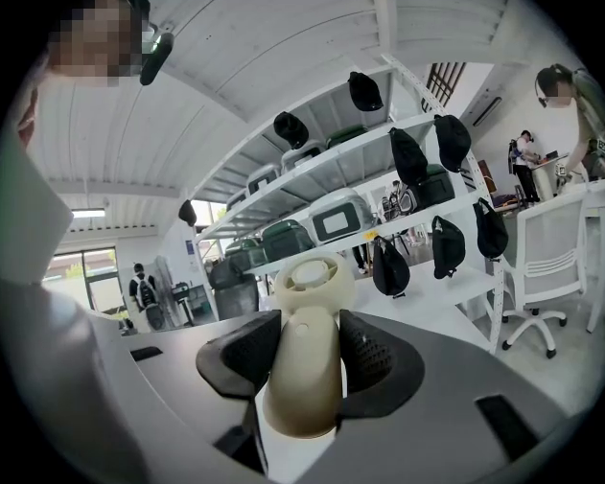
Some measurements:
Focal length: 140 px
For this image, determine the depth of the fan at (305, 361). Reply in plain English.
The fan at (305, 361) sits about 7.1 cm away.
When you look at this photo, can you tell me which of the two, the spot at (200, 131) or the spot at (234, 311), is positioned farther away from the camera that took it? Reply in plain English.
Looks like the spot at (200, 131).
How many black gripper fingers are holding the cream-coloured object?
Two fingers
Tell me how much more distant the spot at (355, 253) is than the spot at (207, 179). Reply in plain English.
Looks like 155.8 cm.
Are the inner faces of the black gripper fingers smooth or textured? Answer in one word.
Textured
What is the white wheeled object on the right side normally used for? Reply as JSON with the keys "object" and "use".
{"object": "office chair", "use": "sitting"}
